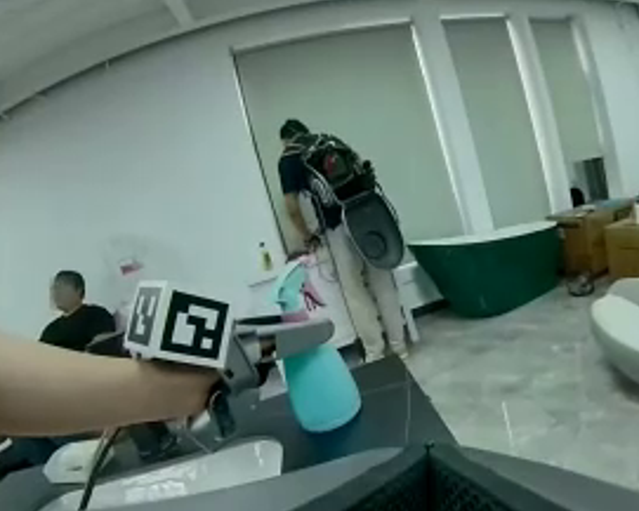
Prompt: How much extra depth does the point at [354, 5] have over the point at [394, 312]?
Response: 0.41 m

Prompt: Which is farther out, the point at [173, 312] or the point at [484, 356]?
Response: The point at [484, 356]

Prompt: Camera distance of the point at [425, 239]?
Response: 3.00 m

Prompt: Is the point at [451, 394] less than 0.9 m out from the lens?
Response: No

Prompt: Estimate depth: the point at [621, 286].
Response: 1.34 m

Prompt: The point at [173, 312] from the point at [425, 239], distance?
Response: 2.88 m

Prompt: Distance between the point at [451, 394] and the point at [354, 5] please
Response: 3.09 m

